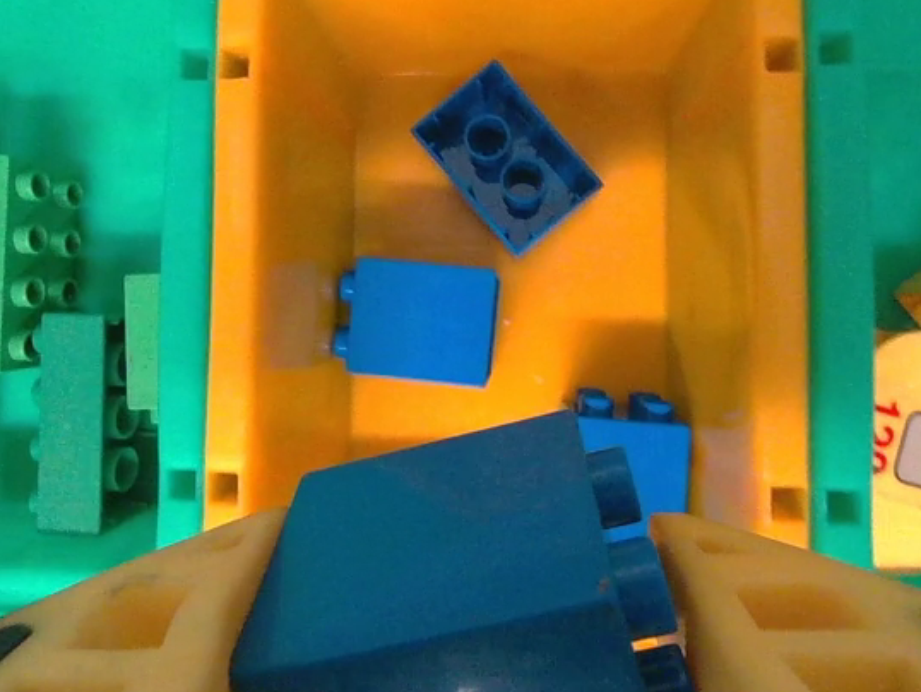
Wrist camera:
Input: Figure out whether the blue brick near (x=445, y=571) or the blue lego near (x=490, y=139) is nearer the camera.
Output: Looks like the blue brick.
